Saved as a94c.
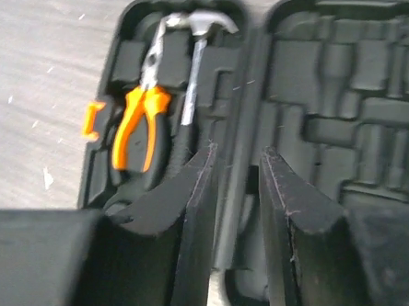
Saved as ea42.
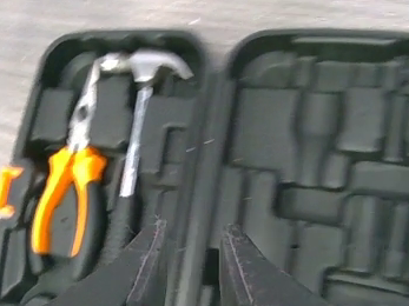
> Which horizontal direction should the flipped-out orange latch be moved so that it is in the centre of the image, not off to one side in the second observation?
right
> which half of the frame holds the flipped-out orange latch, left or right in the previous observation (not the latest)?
left
